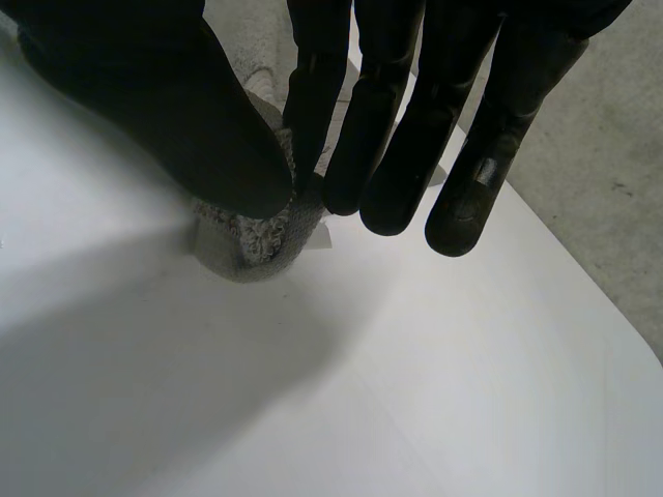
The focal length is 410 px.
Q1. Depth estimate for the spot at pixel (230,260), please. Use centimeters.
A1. The spot at pixel (230,260) lies at roughly 17.8 cm from the camera.

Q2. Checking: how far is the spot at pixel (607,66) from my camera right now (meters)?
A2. The estimated depth of the spot at pixel (607,66) from the camera is 0.540 m.

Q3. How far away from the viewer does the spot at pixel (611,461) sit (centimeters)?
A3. The range from the camera to the spot at pixel (611,461) is 29.2 cm.

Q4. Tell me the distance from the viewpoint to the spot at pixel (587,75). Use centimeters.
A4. The z-distance from the camera to the spot at pixel (587,75) is 55.4 cm.

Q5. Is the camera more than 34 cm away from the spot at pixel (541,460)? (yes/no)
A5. No.

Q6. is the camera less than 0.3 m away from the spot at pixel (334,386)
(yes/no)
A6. Yes.

